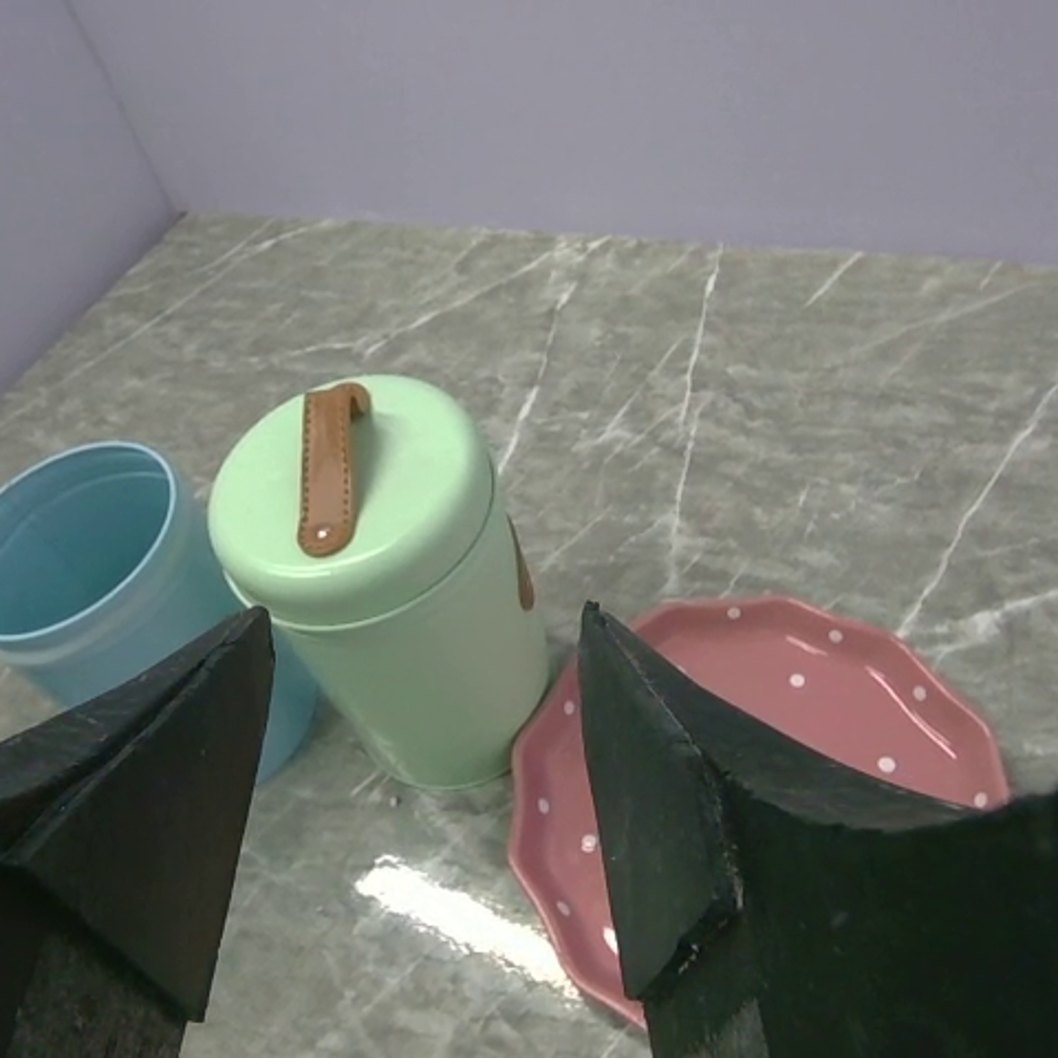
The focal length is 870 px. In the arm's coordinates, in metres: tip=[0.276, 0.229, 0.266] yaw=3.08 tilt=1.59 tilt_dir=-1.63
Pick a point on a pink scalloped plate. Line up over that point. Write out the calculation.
Pink scalloped plate: at (834, 682)
Where the gripper would land: (623, 993)
Gap right in the image ≈ 0.108 m
Gap up in the image ≈ 0.116 m
Image right, in the arm's axes = (cos(yaw), sin(yaw)) = (cos(3.08), sin(3.08)) = (-0.998, 0.062)
Image up, in the arm's axes = (-sin(yaw), cos(yaw)) = (-0.062, -0.998)
Move = gap right × image right + gap up × image up = 0.108 × (-0.998, 0.062) + 0.116 × (-0.062, -0.998) = (-0.115, -0.109) m
Target = tip + move = (0.276, 0.229) + (-0.115, -0.109) = (0.161, 0.120) m
Length of the move = √((-0.115)² + (-0.109)²) = 0.158 m
Lined up to begin with (within 0.02 m)? 0.158 ≥ 0.02, so no
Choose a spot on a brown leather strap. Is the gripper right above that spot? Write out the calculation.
Brown leather strap: at (329, 408)
Where the gripper would land: (623, 993)
Gap right in the image ≈ -0.061 m
Gap up in the image ≈ 0.150 m
Image right, in the arm's axes = (cos(yaw), sin(yaw)) = (cos(3.08), sin(3.08)) = (-0.998, 0.062)
Image up, in the arm's axes = (-sin(yaw), cos(yaw)) = (-0.062, -0.998)
Move = gap right × image right + gap up × image up = -0.061 × (-0.998, 0.062) + 0.150 × (-0.062, -0.998) = (0.052, -0.153) m
Target = tip + move = (0.276, 0.229) + (0.052, -0.153) = (0.328, 0.076) m
Length of the move = √(0.052² + (-0.153)²) = 0.162 m
Lined up (within 0.02 m)? 0.162 ≥ 0.02, so no
